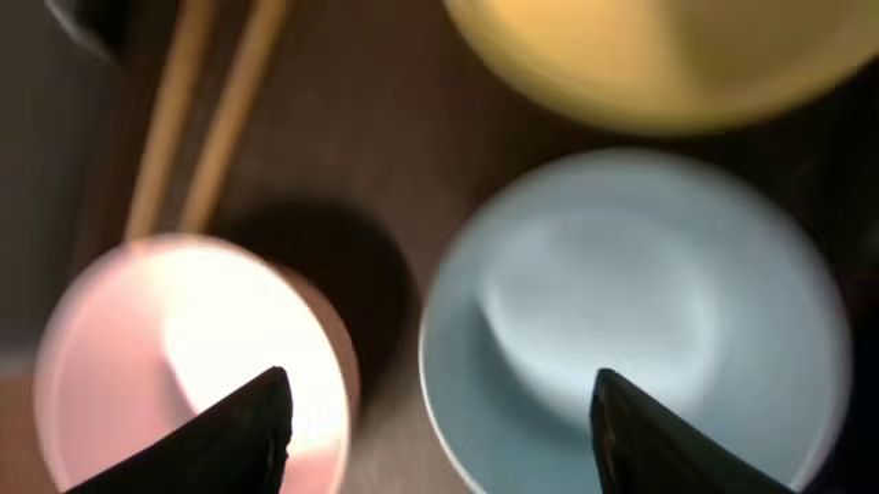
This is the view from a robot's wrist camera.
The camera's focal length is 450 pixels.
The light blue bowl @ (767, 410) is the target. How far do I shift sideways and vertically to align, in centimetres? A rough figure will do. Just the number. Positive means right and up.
(+11, -4)
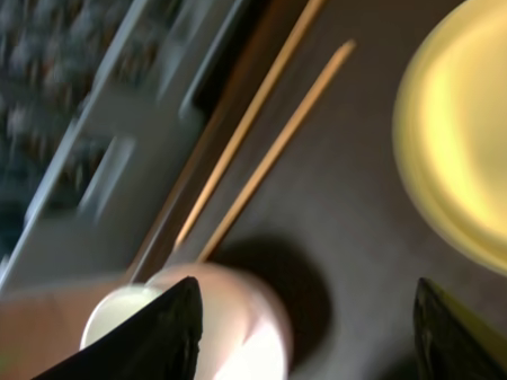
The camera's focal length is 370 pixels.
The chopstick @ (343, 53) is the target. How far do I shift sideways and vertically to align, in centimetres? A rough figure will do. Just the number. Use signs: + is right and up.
(+3, +4)
